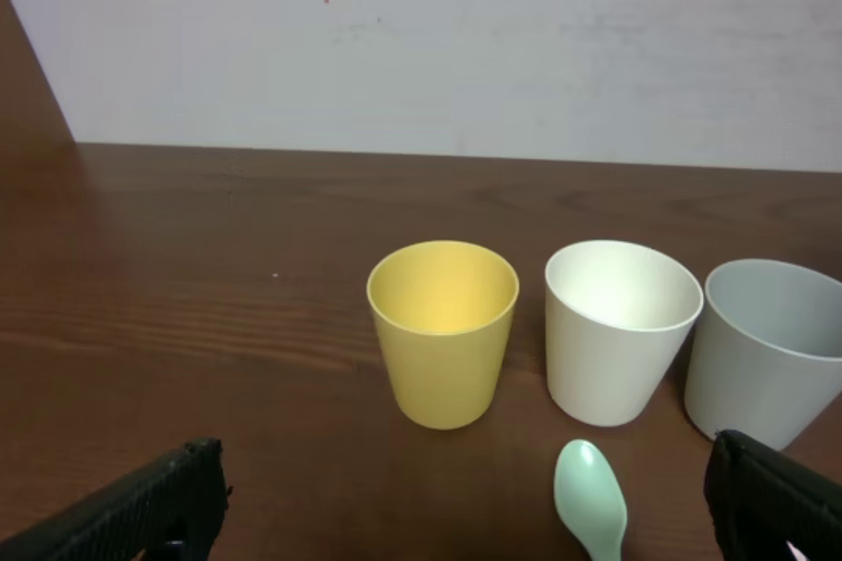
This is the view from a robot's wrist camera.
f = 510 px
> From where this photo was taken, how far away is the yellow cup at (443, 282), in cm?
29.3
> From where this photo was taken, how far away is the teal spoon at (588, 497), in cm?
23.9
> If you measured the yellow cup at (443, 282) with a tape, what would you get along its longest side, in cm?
10.1
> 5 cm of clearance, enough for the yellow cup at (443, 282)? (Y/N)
N
